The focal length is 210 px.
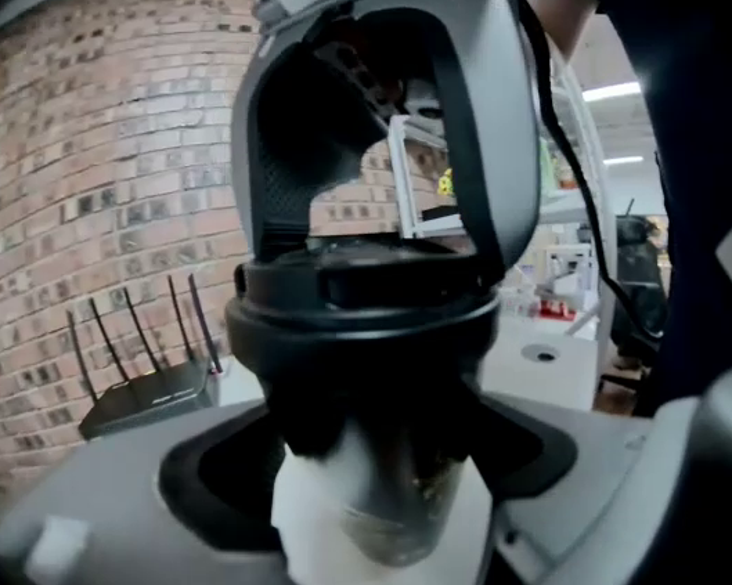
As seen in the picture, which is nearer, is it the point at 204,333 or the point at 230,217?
the point at 204,333

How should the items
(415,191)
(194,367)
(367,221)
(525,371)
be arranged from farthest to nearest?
(415,191) > (367,221) > (194,367) > (525,371)

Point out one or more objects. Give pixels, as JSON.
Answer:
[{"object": "travel cup", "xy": [399, 531]}]

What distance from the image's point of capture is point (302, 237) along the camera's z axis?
0.11 m

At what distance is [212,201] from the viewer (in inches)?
16.25

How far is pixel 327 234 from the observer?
595mm

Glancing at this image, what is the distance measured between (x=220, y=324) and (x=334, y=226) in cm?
41.4

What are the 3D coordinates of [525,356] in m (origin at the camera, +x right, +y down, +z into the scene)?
(0.265, 0.106, 0.289)

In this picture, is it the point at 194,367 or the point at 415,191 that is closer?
the point at 194,367

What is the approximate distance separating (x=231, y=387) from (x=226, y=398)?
0.120 ft

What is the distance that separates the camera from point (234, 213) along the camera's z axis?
1.465ft

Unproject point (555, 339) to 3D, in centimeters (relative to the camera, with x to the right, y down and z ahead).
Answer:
(36.4, 9.0, 31.3)

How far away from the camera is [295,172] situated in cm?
10.4

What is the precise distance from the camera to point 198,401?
23.1cm

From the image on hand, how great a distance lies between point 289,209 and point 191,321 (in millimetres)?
495

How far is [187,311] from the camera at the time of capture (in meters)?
0.40

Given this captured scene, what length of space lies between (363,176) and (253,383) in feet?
2.20

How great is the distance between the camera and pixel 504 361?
291mm
